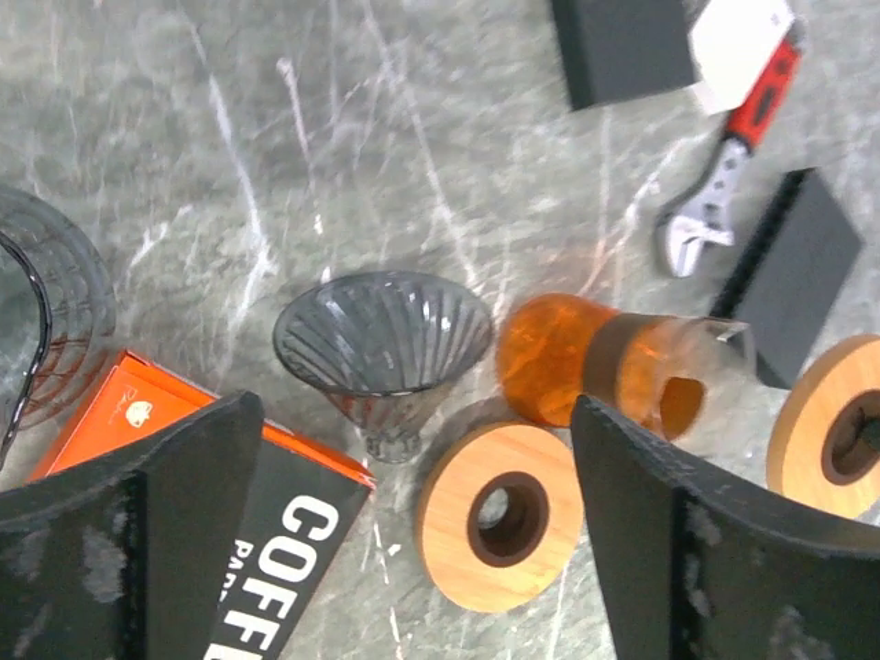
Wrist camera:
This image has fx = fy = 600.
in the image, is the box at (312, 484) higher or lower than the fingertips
Lower.
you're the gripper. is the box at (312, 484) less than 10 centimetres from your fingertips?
No.
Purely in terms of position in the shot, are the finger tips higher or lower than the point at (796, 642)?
Higher.
